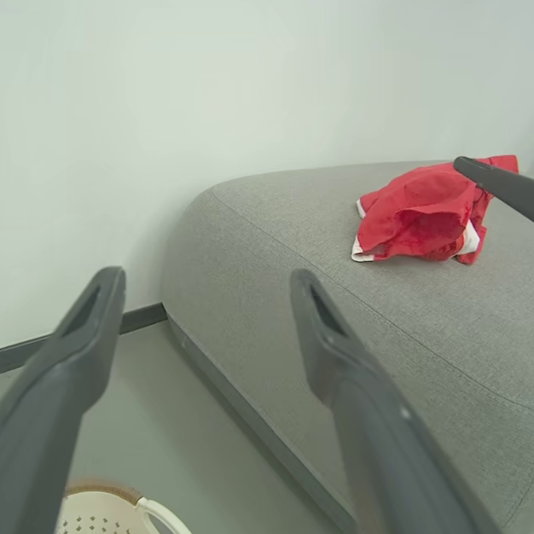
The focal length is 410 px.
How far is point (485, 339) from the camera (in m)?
0.40
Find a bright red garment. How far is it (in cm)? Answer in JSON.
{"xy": [419, 212], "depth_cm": 46.1}
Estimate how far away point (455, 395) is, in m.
0.38
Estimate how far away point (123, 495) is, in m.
0.40
